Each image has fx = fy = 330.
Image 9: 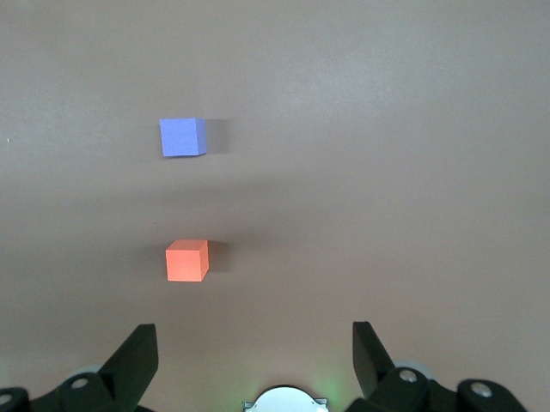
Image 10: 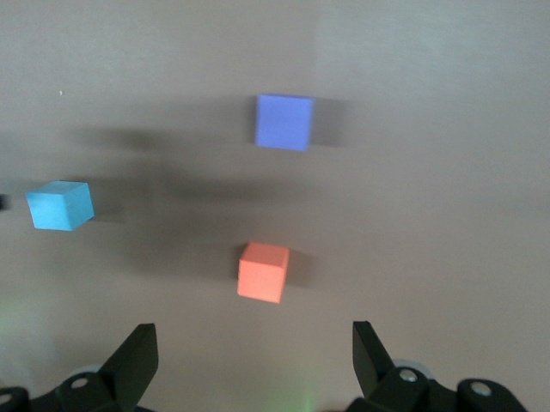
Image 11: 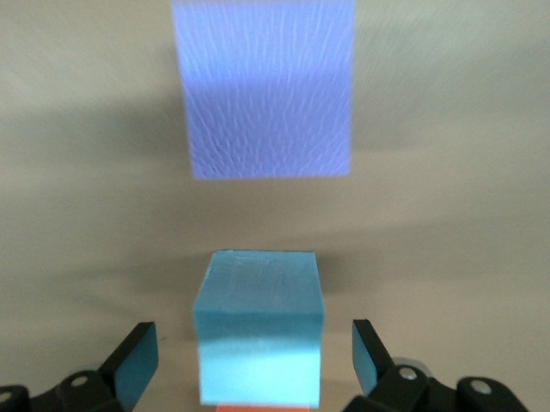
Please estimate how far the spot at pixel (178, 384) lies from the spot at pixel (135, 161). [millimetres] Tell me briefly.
Estimated: 172 mm.

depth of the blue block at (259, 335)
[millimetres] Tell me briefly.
Approximately 145 mm.

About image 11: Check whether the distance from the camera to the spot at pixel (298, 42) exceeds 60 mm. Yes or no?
Yes.

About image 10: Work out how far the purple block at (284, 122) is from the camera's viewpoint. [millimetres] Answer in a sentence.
I'd say 387 mm.

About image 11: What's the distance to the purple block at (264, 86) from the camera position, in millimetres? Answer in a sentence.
The purple block at (264, 86) sits about 110 mm away.

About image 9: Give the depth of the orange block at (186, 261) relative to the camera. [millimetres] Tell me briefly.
Looks like 597 mm.

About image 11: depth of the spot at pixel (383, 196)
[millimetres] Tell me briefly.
About 191 mm from the camera.

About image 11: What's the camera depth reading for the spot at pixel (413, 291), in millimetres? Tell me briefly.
About 214 mm.

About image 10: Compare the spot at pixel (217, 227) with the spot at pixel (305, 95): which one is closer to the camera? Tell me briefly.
Should be the spot at pixel (305, 95).

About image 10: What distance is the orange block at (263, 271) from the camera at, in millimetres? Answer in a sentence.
It's roughly 474 mm from the lens.

